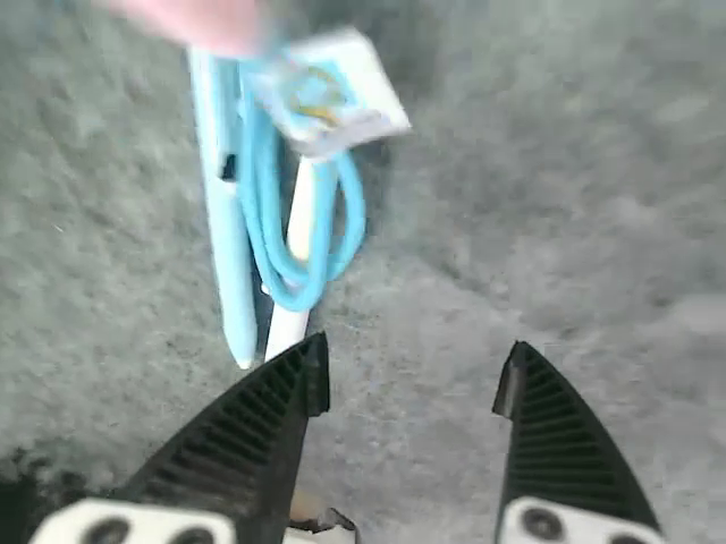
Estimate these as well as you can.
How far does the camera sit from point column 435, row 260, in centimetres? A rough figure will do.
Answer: 17
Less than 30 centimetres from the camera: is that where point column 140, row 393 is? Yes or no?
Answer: yes
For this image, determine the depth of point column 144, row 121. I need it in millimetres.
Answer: 151
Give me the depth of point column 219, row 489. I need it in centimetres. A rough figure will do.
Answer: 8
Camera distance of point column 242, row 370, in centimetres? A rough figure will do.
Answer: 20
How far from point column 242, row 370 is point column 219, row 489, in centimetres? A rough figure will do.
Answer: 12
